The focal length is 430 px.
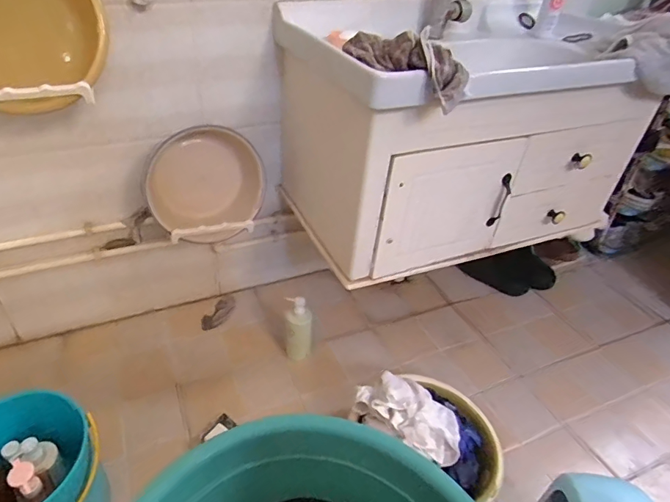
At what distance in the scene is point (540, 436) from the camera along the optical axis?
3.813 ft

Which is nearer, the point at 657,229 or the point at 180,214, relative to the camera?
the point at 180,214

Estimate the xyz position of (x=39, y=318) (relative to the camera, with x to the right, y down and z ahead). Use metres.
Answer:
(-0.866, 0.196, 1.188)

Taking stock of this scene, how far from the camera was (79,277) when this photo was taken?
116.7 centimetres

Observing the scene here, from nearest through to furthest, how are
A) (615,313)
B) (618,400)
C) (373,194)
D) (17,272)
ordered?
(373,194) < (17,272) < (618,400) < (615,313)

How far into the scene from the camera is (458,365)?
1358 millimetres

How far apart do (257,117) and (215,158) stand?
6.37 inches

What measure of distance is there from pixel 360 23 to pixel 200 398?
103.5cm

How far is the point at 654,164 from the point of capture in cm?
161.9

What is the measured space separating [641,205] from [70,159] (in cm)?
191.6

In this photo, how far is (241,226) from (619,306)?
137.3 centimetres

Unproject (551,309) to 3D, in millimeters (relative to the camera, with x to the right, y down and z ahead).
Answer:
(748, 202, 1625)

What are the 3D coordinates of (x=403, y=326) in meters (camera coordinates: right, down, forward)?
(0.203, 0.232, 1.392)

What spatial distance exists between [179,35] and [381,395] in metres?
0.906

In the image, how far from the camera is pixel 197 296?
1399 millimetres

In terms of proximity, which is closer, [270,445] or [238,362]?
[270,445]

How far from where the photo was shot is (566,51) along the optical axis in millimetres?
1103

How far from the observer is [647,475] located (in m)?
1.119

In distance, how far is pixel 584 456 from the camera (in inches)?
45.24

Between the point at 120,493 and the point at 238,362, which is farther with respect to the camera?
the point at 238,362

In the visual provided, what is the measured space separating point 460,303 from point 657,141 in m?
0.863

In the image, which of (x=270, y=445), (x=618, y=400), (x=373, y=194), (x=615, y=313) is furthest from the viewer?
(x=615, y=313)

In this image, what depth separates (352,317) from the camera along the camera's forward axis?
4.673 feet
